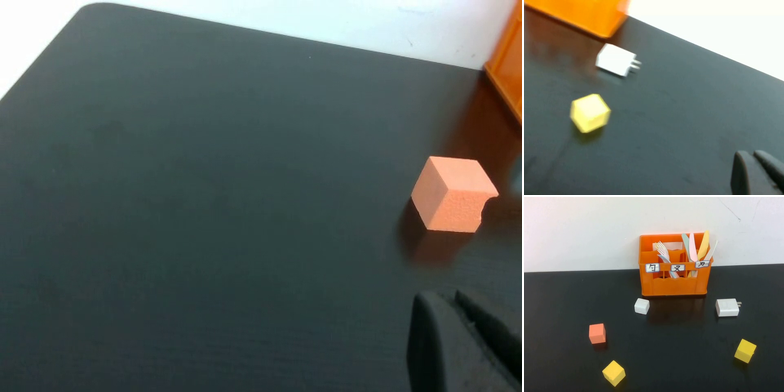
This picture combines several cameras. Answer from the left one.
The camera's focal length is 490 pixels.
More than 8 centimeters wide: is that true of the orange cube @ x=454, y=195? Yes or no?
no
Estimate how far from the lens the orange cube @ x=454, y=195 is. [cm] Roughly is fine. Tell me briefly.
Looks like 32 centimeters.
